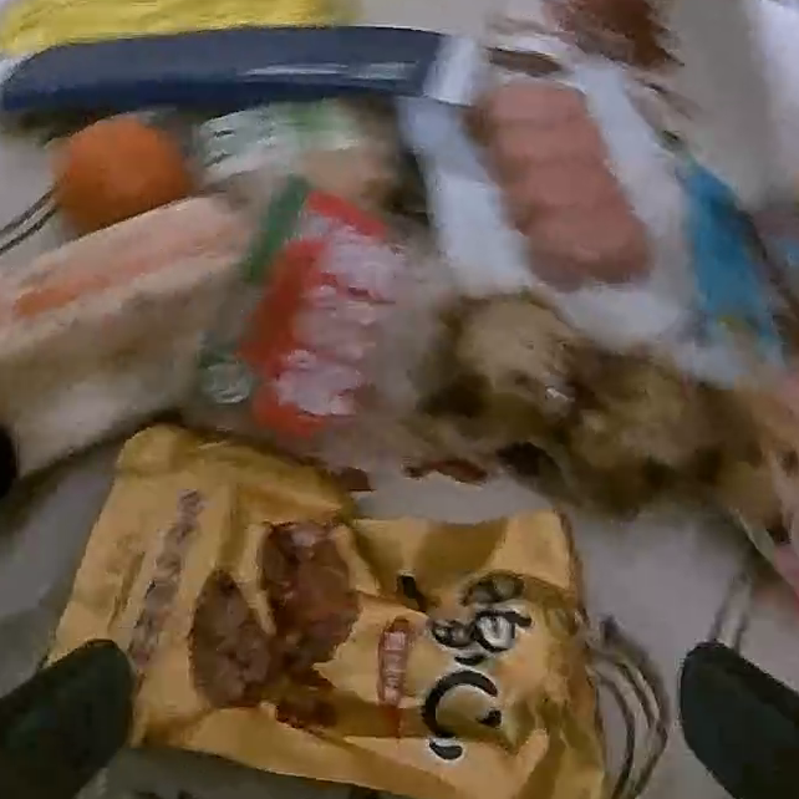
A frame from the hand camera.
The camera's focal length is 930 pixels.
What does the gold snack packet at x=288, y=631 measure across? A rough figure will do.
48mm

depth from camera for the gold snack packet at x=288, y=631
A rough figure will do.
161mm

Before I go further, how long is the gold snack packet at x=288, y=631? A rough figure will do.
96mm

